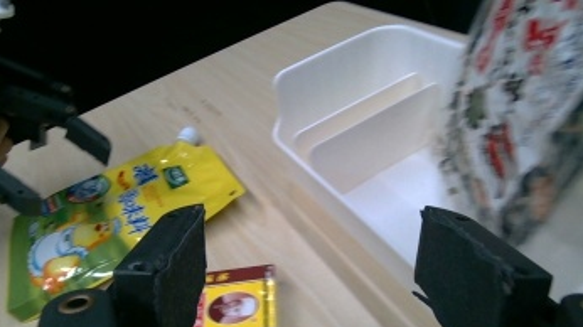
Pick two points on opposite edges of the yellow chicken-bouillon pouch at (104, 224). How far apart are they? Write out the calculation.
True size ~ 20.0 cm
Endpoints: (9, 274), (223, 164)
Size in pixels = sqrt((223 - 9)**2 + (274 - 164)**2) = 241 px
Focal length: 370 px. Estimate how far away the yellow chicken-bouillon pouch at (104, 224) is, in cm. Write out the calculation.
Distance = focal length * true size / size in pixels = 370 * 20.0 / 241 = 30.7 cm
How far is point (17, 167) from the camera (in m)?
0.445
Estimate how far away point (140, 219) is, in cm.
31.1
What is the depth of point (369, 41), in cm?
31.3
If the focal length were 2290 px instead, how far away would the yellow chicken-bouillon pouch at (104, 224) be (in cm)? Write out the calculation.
Distance = focal length * true size / size in pixels = 2290 * 20.0 / 241 = 190.0 cm
